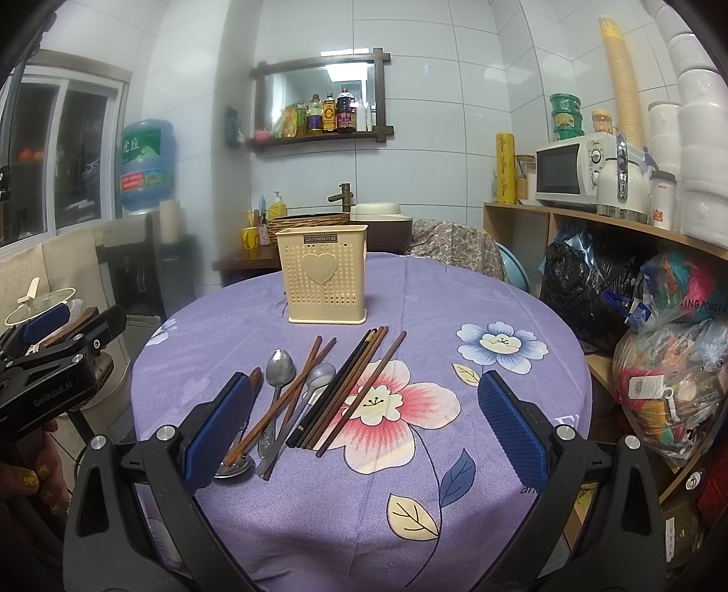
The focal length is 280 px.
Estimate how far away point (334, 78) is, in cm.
117.8
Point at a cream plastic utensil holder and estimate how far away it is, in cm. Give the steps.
Position in the image: (322, 260)
Edge pixels: (283, 274), (364, 274)
Size in the image = 364 - 283 = 81 px
Real size ≈ 13.1 cm
Distance from the camera = focal length · real size / size in the image = 280 · 13.1 / 81 = 45.3 cm
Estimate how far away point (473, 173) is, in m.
1.32
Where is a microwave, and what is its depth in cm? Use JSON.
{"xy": [567, 165], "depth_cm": 72.9}
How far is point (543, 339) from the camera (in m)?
0.37
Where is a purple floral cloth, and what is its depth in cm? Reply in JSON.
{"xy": [415, 496], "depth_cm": 16.5}
